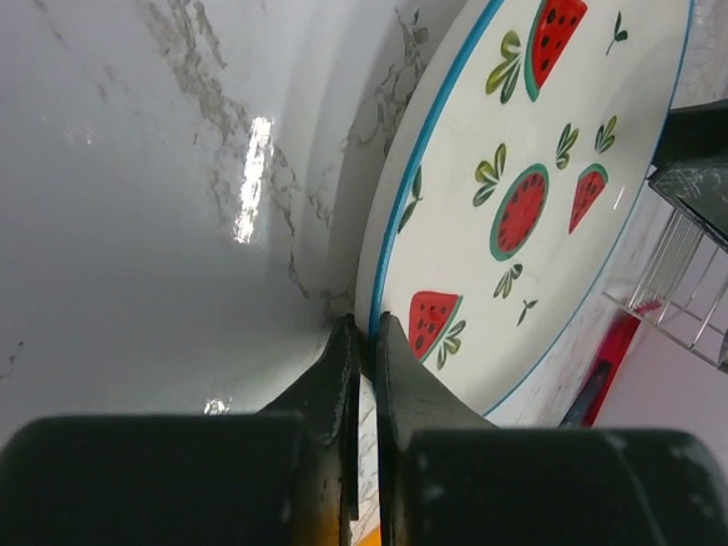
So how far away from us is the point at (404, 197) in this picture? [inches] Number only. 4.8
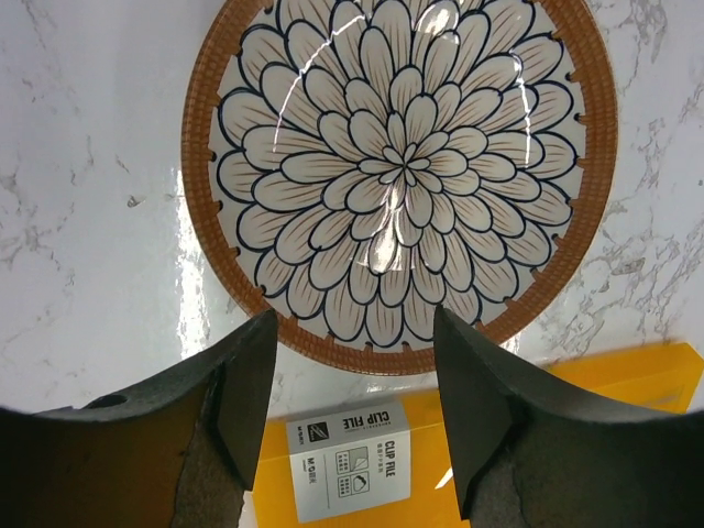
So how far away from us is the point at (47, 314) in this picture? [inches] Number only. 8.1
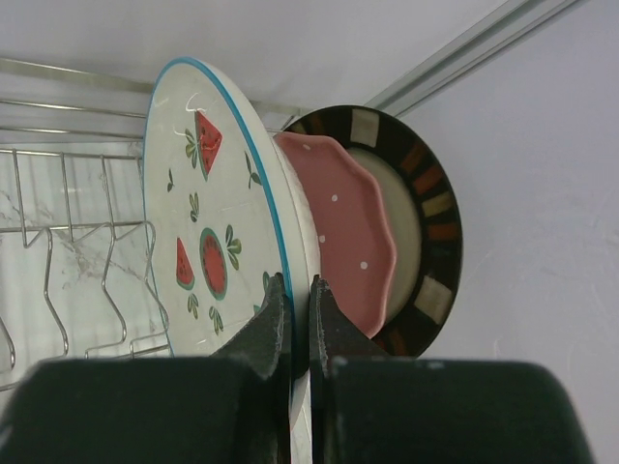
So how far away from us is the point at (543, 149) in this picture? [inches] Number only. 13.6
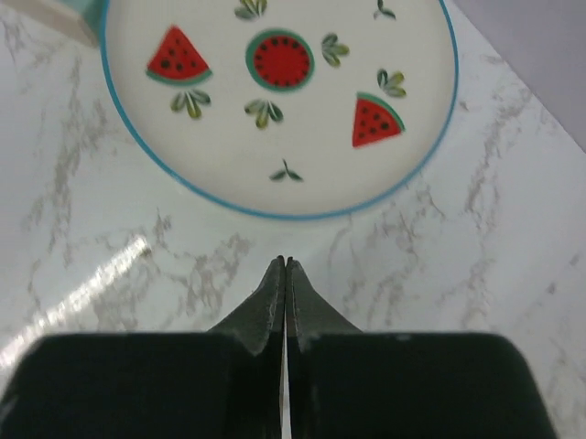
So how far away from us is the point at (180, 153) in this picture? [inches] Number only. 7.6
